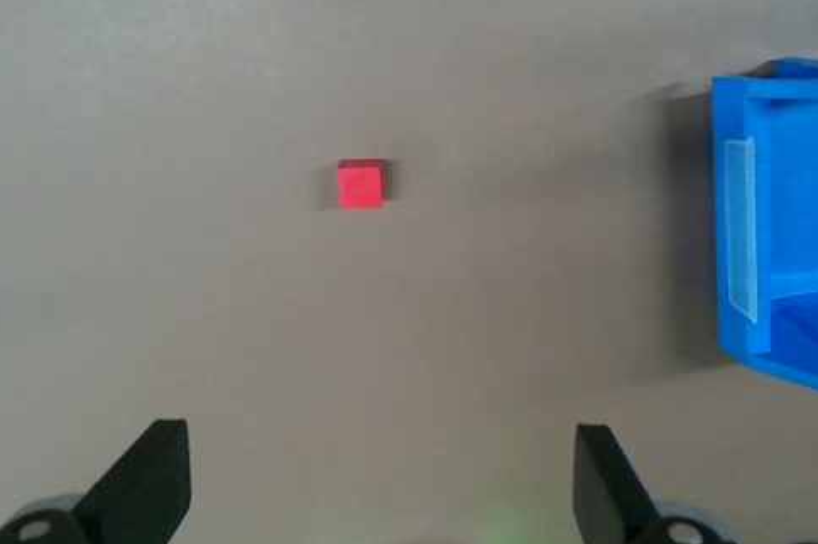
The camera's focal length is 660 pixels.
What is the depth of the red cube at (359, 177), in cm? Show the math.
Actual size ≈ 4.1 cm
Endpoints: (359, 159), (359, 208)
Size in the image = 208 - 159 = 49 px
Depth = focal length × actual size / size in the image = 660 × 4.1 / 49 = 55.2 cm
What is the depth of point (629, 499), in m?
0.117
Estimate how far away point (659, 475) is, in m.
0.653
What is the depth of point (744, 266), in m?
0.530
